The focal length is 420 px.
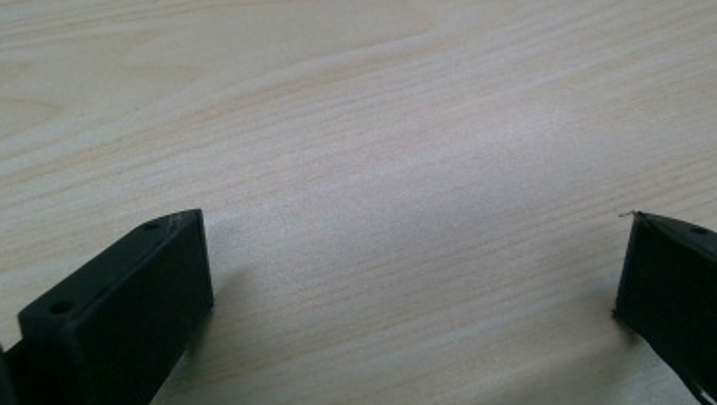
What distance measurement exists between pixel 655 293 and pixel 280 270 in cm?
8.1

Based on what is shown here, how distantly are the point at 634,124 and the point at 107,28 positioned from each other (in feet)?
0.566

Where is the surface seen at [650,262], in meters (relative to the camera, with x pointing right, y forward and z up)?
(0.055, 0.076, -0.011)

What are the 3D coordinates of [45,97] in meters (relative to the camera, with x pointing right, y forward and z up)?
(-0.097, 0.134, 0.032)

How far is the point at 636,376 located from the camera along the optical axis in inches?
3.58

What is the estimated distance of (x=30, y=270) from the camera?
110mm

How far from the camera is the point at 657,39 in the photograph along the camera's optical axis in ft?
0.439

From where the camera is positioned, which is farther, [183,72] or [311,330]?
[183,72]

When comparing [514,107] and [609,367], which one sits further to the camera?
[514,107]

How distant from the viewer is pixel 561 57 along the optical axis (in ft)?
0.433

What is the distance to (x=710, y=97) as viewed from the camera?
122mm

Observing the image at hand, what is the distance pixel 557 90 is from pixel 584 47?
0.072 ft

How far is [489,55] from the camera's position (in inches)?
5.26

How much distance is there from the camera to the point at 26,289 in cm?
10.8

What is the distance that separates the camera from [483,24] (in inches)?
5.51

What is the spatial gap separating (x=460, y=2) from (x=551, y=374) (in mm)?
121

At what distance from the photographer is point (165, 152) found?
12.3 centimetres

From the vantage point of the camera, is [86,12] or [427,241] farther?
[86,12]

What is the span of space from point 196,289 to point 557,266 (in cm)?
8.3

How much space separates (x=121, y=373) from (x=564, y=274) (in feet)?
0.311

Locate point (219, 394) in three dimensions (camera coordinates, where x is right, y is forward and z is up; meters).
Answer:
(-0.031, 0.094, -0.043)

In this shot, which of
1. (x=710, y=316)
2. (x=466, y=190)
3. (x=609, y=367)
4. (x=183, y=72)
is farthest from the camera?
(x=183, y=72)

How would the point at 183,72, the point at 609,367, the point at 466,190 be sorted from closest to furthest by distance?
the point at 609,367 → the point at 466,190 → the point at 183,72
